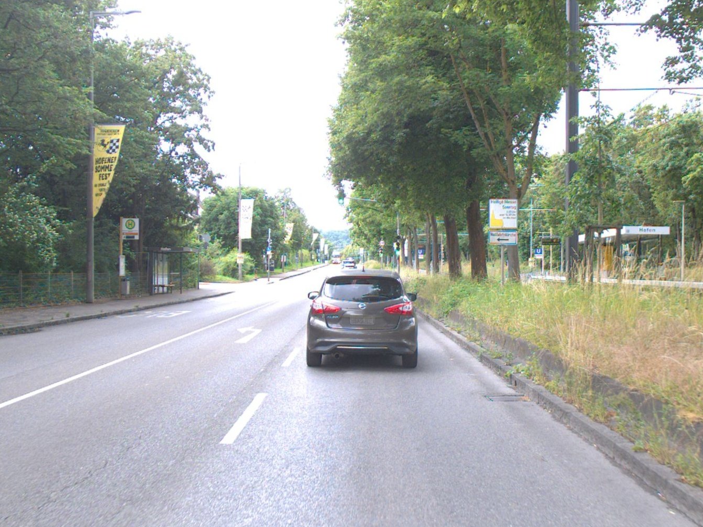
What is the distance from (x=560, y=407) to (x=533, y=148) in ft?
57.6

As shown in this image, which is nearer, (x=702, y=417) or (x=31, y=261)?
(x=702, y=417)

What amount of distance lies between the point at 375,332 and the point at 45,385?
456 cm

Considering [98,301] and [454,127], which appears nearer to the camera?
[454,127]

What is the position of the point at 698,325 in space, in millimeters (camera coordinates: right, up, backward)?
(4008, -688, -9688)

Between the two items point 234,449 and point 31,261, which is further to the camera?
point 31,261

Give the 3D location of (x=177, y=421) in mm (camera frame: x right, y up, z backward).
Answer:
(-1712, -1485, -8388)

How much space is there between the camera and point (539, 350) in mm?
12217

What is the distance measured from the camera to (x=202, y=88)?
44143 mm

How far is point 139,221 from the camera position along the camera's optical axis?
38.7 m

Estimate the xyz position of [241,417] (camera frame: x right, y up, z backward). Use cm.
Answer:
(-111, -149, -865)

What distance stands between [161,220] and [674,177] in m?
28.7

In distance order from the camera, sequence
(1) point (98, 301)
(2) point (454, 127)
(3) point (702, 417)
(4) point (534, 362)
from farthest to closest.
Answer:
(1) point (98, 301) → (2) point (454, 127) → (4) point (534, 362) → (3) point (702, 417)

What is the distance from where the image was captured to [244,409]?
9.17 meters

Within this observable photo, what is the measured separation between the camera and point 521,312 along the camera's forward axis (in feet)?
47.6

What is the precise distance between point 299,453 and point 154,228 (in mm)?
41258

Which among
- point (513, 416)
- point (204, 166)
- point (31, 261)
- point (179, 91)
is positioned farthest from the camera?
point (179, 91)

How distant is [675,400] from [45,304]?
26.3m

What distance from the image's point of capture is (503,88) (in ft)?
75.0

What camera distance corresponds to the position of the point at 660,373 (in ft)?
25.4

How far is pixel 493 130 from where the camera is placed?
28.2 metres

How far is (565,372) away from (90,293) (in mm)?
26731

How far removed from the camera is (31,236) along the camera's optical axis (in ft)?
85.5
